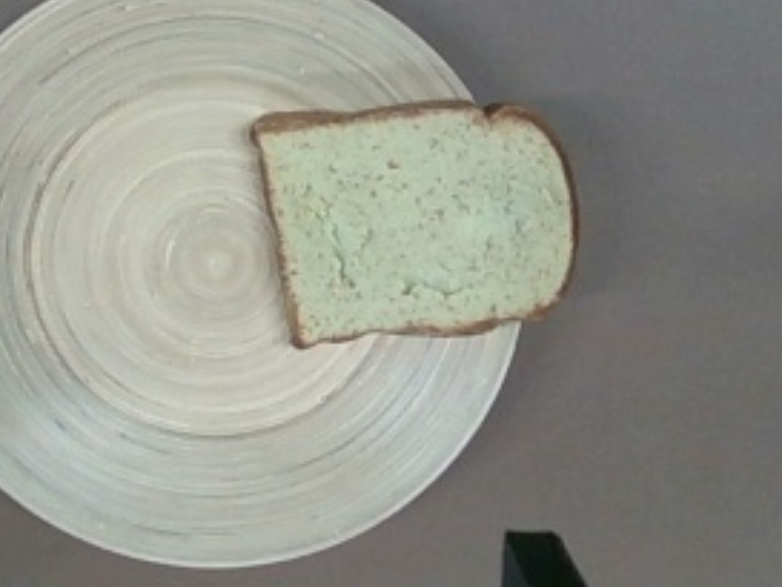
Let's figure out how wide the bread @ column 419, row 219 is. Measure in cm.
Roughly 13.9 cm.
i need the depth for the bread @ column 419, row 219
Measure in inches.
Roughly 20.4 in.
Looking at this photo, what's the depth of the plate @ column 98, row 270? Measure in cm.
Roughly 56.5 cm.
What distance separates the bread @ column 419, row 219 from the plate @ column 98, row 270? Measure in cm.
Roughly 16.5 cm.
